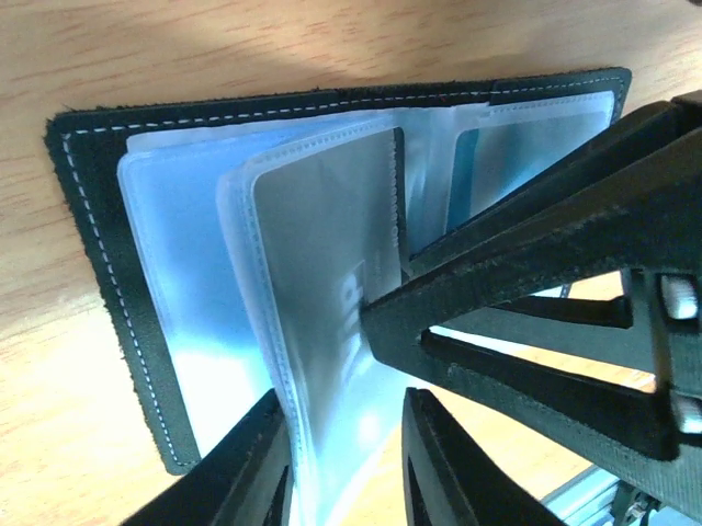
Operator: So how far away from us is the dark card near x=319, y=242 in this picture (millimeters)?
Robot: 93 mm.
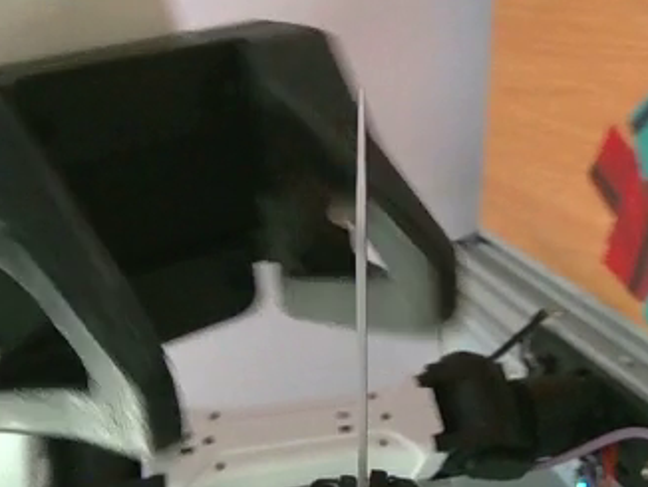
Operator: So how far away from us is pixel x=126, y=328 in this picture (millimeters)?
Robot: 107 mm.
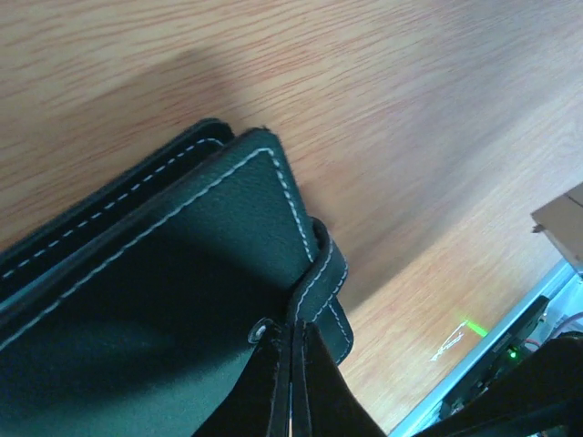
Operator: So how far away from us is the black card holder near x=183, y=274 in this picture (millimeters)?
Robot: 73 mm.
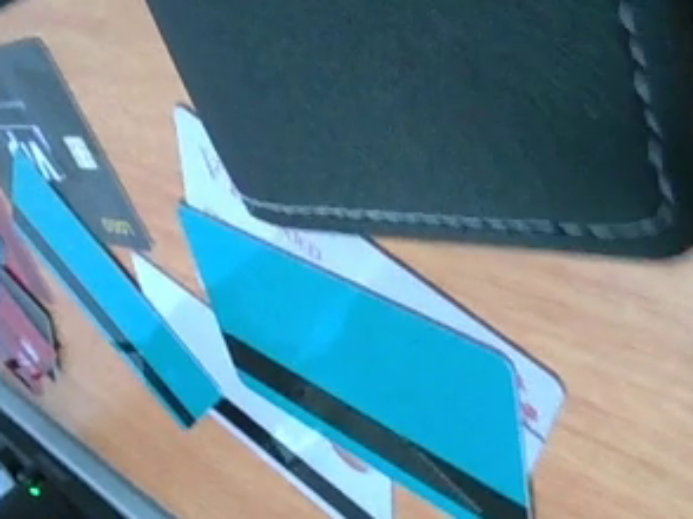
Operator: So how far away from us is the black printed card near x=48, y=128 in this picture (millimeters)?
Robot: 221 mm.
